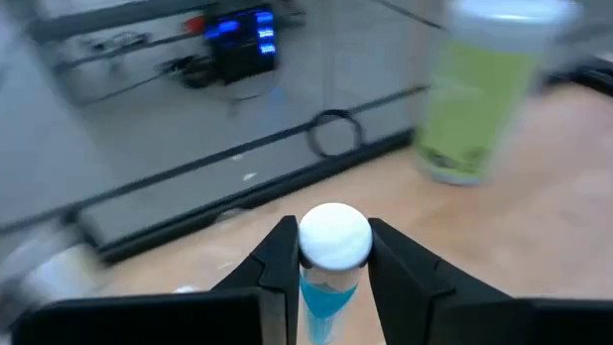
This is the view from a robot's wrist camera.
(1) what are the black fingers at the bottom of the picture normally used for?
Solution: they're used for gripping and picking things up.
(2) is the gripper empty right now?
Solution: no, it's holding something.
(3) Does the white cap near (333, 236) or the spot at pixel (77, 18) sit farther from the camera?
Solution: spot at pixel (77, 18)
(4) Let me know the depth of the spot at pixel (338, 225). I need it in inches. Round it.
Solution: 4
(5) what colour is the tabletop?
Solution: the tabletop is a light tan colour.
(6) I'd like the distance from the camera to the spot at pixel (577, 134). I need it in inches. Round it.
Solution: 20
